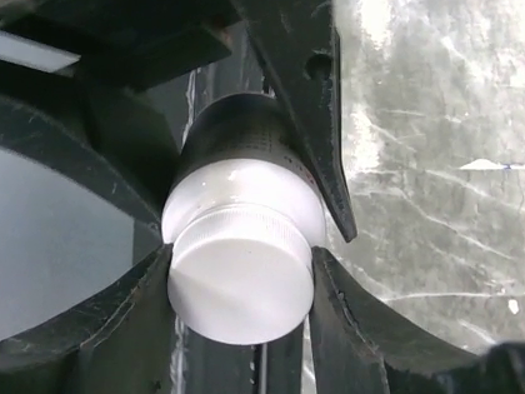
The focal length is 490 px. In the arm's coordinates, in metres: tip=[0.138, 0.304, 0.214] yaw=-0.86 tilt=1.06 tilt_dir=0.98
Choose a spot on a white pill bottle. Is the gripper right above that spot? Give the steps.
White pill bottle: pixel (244, 223)
Going straight down, the gripper lands at: (242, 257)
Gap right in the picture ≈ 0.014 m
Gap up in the picture ≈ 0.008 m
Picture right, in the arm's axes = (cos(yaw), sin(yaw)) = (cos(-0.86), sin(-0.86)) = (0.652, -0.758)
Picture up, in the arm's axes = (-sin(yaw), cos(yaw)) = (0.758, 0.652)
Move = gap right * picture right + gap up * picture up = 0.014 * (0.652, -0.758) + 0.008 * (0.758, 0.652) = (0.015, -0.005) m
Goal = tip + move = (0.138, 0.304) + (0.015, -0.005) = (0.153, 0.299) m
Distance to move = sqrt(0.015^2 + (-0.005)^2) = 0.016 m
Lined up (within 0.02 m)? 0.016 < 0.02, so yes
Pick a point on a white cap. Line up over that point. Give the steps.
White cap: pixel (241, 289)
Going straight down, the gripper lands at: (242, 257)
Gap right in the picture ≈ 0.010 m
Gap up in the picture ≈ -0.008 m
Picture right, in the arm's axes = (cos(yaw), sin(yaw)) = (cos(-0.86), sin(-0.86)) = (0.652, -0.758)
Picture up, in the arm's axes = (-sin(yaw), cos(yaw)) = (0.758, 0.652)
Move = gap right * picture right + gap up * picture up = 0.010 * (0.652, -0.758) + (-0.008) * (0.758, 0.652) = (0.000, -0.013) m
Goal = tip + move = (0.138, 0.304) + (0.000, -0.013) = (0.138, 0.291) m
Distance to move = sqrt(0.000^2 + (-0.013)^2) = 0.013 m
Lined up already (within 0.02 m)? 0.013 < 0.02, so yes
